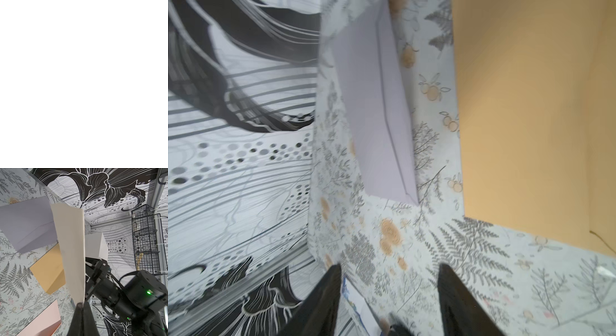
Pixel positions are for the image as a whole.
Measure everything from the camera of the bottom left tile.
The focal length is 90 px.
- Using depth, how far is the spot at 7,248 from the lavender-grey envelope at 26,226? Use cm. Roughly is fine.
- The distance is about 9 cm.
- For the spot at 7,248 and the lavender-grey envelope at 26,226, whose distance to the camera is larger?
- The lavender-grey envelope at 26,226.
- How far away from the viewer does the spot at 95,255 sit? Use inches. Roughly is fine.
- Maybe 19 in.
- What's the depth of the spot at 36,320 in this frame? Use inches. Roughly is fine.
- Looks like 12 in.
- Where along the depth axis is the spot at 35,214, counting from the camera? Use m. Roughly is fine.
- Around 0.33 m.
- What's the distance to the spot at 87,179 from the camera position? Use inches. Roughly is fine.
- 16 in, roughly.
